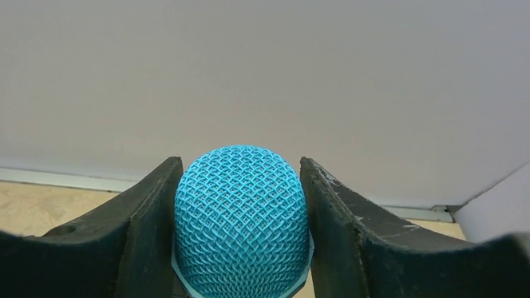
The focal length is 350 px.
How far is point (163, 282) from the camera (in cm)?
10.2
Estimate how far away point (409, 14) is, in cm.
37.7
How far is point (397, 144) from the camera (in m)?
0.55
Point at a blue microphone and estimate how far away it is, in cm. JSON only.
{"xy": [243, 239], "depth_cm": 9.8}
